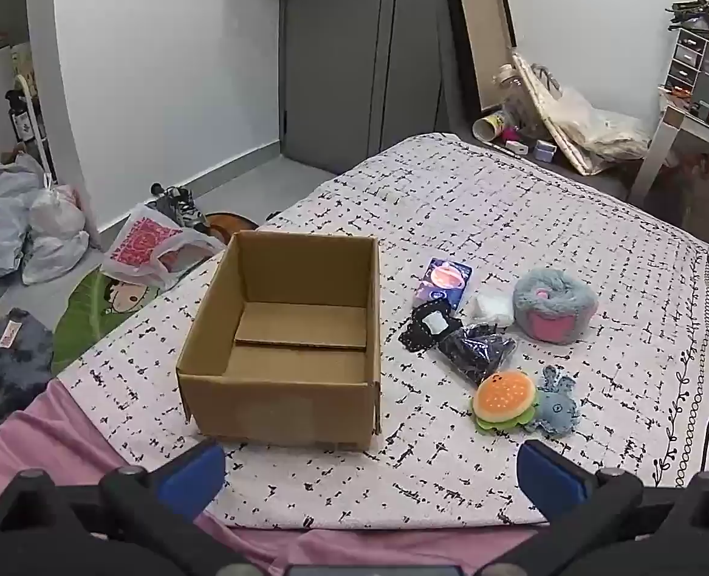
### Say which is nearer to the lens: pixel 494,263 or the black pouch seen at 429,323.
It's the black pouch seen at 429,323.

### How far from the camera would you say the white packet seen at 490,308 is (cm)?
That's 49 cm.

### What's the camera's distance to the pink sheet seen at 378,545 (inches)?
That's 12 in.

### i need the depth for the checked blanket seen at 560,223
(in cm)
The camera is 70 cm from the checked blanket seen at 560,223.

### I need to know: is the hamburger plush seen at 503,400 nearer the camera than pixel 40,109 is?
Yes.

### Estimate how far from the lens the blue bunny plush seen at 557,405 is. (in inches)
The blue bunny plush seen at 557,405 sits about 15 in away.

